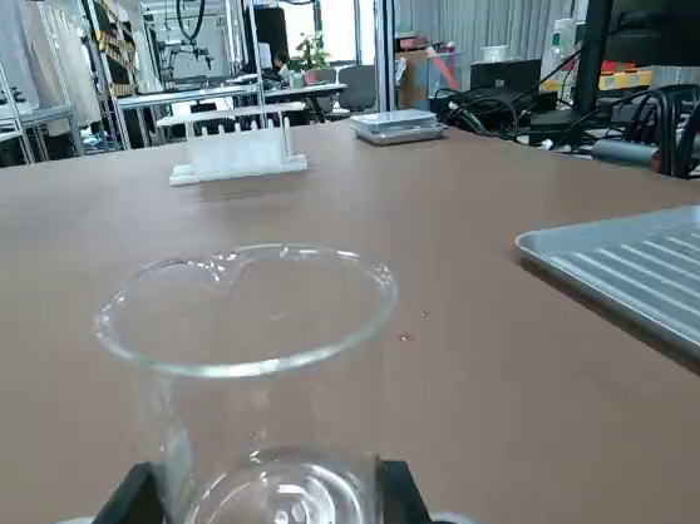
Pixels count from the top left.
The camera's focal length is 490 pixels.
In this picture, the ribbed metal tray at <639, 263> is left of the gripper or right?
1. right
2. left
1. right

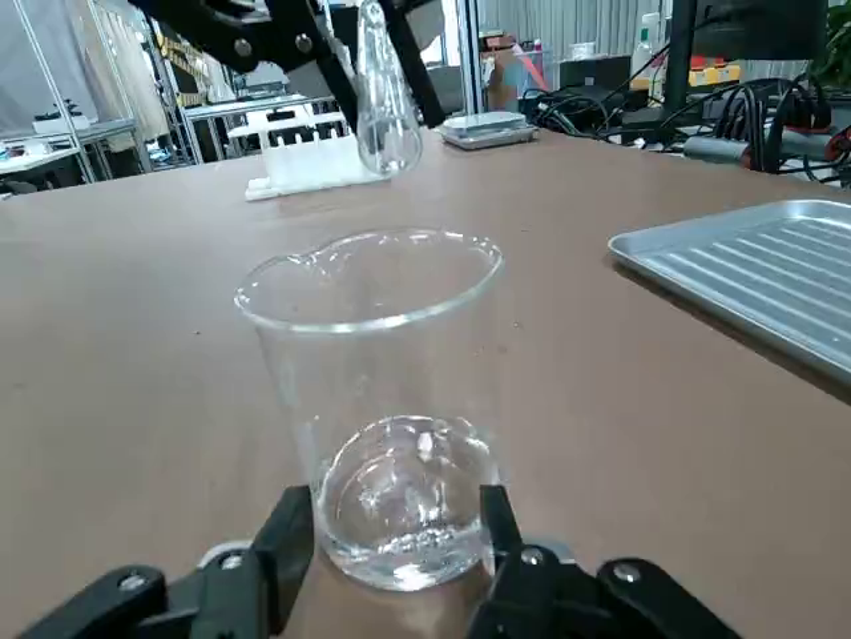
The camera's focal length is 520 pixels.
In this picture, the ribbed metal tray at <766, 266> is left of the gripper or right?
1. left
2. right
2. right

